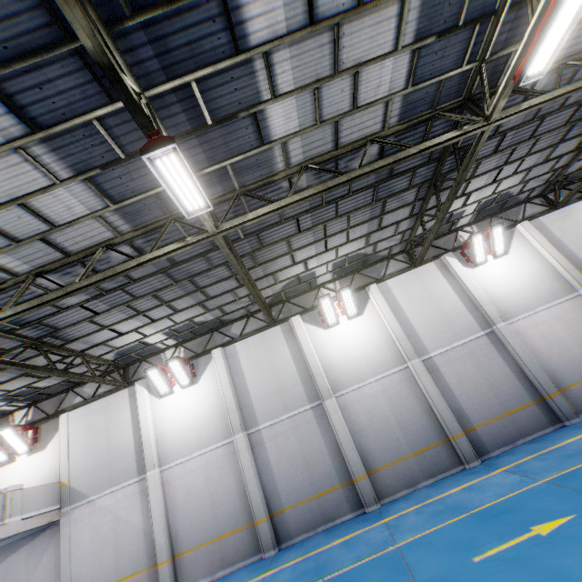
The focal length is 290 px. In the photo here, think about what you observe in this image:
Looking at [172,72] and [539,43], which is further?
[539,43]

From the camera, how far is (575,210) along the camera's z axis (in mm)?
14305

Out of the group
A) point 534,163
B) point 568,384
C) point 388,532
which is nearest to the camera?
point 388,532

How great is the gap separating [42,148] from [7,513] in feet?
42.2

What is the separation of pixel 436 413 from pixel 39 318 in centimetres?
1446

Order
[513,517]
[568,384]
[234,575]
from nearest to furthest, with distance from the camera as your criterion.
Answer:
[513,517], [234,575], [568,384]

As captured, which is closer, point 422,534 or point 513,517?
point 513,517

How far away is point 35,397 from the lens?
13961mm

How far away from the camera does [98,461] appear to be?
41.6ft

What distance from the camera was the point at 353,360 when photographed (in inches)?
508

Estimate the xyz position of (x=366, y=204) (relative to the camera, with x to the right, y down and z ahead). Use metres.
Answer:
(2.72, -3.11, 10.43)

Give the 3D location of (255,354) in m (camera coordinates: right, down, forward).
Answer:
(-1.69, 2.97, 13.66)

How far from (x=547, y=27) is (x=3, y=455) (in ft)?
74.7

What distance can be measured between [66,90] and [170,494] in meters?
13.5

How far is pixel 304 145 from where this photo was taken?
7379 mm

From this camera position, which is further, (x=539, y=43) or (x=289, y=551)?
(x=289, y=551)

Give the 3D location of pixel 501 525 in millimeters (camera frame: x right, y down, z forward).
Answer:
(4499, 5004, 6219)

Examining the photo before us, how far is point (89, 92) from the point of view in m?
4.95

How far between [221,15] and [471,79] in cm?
644

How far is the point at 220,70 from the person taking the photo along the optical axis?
211 inches

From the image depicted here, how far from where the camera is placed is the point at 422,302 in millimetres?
13516

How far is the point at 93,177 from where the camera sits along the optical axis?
20.3 feet

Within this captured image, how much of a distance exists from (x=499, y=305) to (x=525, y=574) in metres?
10.8
